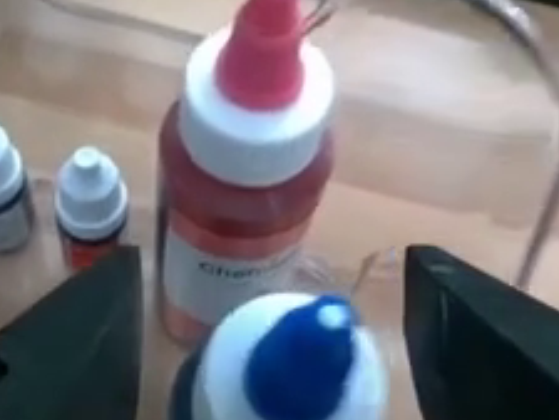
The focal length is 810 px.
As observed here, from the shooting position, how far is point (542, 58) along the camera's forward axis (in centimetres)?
29.1

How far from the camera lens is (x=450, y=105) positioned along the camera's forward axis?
27.7 centimetres

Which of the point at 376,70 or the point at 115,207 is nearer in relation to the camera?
the point at 115,207

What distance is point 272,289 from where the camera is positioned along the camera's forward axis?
193mm

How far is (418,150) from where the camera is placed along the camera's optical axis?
0.267 m

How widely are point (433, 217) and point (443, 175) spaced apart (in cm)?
1.6

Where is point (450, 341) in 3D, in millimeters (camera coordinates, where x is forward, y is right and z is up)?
(92, 18, -14)

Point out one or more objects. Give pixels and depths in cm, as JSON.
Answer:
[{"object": "blue cap", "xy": [272, 386], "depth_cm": 11.2}]

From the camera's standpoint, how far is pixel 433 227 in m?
0.254

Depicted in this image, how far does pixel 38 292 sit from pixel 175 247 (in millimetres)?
70

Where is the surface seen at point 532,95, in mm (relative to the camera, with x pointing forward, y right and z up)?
(284, 86, 40)

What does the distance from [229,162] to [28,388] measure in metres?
0.083

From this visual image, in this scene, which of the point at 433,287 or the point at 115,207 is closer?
the point at 433,287

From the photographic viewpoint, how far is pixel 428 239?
0.251 meters

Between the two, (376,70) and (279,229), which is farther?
(376,70)

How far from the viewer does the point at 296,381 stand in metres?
0.111

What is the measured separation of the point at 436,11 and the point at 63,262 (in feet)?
0.532

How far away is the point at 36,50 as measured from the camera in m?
0.265
